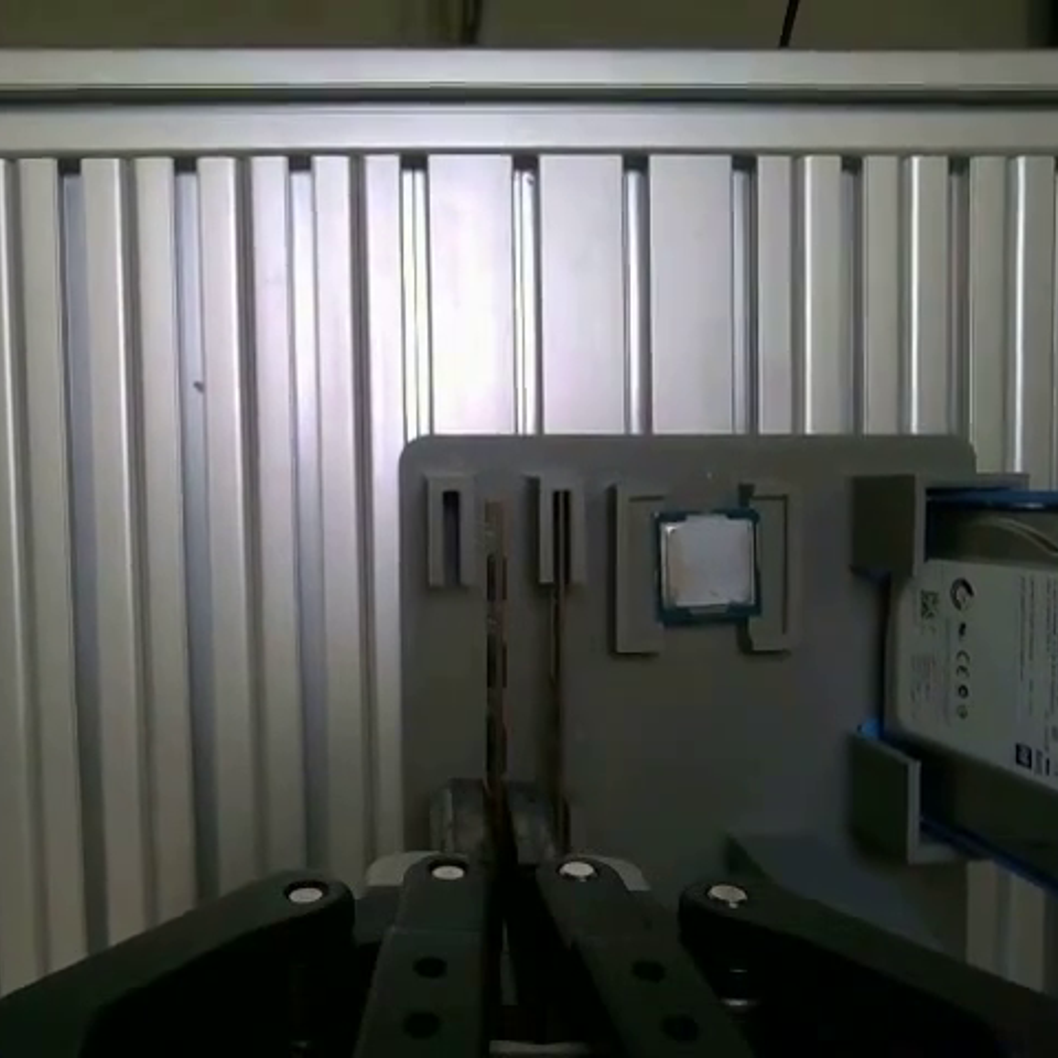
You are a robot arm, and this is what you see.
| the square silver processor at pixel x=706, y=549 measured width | 3 centimeters |
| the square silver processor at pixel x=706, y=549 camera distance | 29 centimeters |
